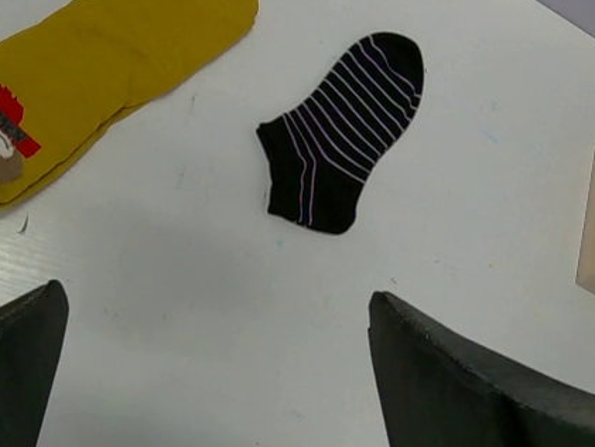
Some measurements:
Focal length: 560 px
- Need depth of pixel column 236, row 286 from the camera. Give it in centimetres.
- 38.5 cm
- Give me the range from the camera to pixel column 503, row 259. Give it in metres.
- 0.514 m
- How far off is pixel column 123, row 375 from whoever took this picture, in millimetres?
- 337 mm
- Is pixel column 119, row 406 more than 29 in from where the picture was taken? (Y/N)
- N
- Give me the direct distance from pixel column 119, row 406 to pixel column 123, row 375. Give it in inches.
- 0.7 in
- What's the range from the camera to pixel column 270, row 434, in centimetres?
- 37.7 cm
